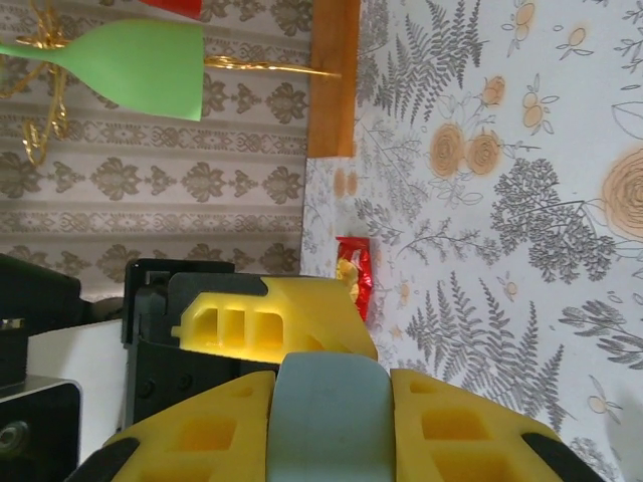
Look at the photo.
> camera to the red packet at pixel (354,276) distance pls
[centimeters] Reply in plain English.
The camera is 42 cm from the red packet at pixel (354,276).
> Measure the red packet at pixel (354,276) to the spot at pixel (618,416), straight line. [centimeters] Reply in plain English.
Roughly 27 cm.
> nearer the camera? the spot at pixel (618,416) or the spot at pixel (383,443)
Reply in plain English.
The spot at pixel (383,443) is in front.
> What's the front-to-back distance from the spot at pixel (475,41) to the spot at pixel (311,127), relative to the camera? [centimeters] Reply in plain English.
The spot at pixel (311,127) is 28 cm farther back.
